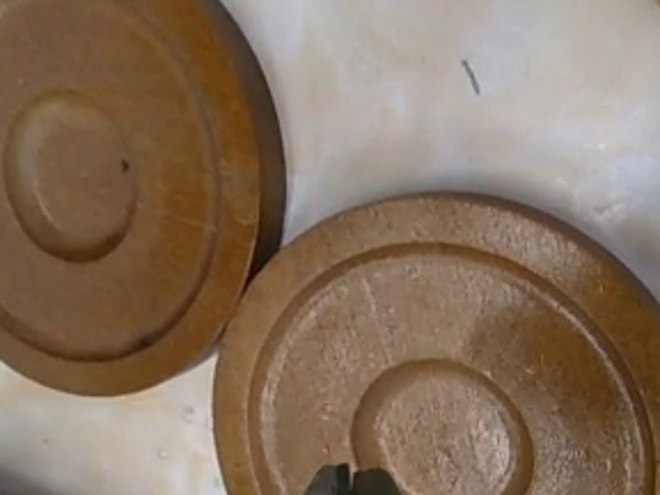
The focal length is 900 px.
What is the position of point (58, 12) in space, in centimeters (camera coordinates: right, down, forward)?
(-6.0, -5.2, 21.1)

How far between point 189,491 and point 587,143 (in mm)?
132

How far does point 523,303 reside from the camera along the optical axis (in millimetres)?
174

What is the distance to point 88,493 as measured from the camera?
245 millimetres

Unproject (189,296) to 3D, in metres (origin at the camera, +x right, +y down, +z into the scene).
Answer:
(-0.032, 0.012, 0.207)

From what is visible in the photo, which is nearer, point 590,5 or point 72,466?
point 590,5

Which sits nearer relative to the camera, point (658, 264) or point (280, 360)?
point (658, 264)

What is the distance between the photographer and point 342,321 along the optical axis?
193 mm

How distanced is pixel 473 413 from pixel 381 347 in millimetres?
24

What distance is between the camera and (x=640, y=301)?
163 mm

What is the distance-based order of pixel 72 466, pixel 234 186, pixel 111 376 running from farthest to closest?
pixel 72 466 > pixel 111 376 > pixel 234 186

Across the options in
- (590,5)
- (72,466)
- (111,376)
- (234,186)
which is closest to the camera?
(590,5)

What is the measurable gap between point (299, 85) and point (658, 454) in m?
0.106

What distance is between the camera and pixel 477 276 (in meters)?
0.177

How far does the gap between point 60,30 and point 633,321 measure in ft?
0.462

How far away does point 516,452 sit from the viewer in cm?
18.3

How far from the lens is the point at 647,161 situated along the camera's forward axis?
168 millimetres

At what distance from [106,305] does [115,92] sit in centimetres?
5.0

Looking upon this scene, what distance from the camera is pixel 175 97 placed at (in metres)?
0.201

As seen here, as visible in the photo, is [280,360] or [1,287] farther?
[1,287]

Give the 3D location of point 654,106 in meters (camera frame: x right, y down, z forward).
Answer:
(0.060, -0.026, 0.166)

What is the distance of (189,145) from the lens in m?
0.201
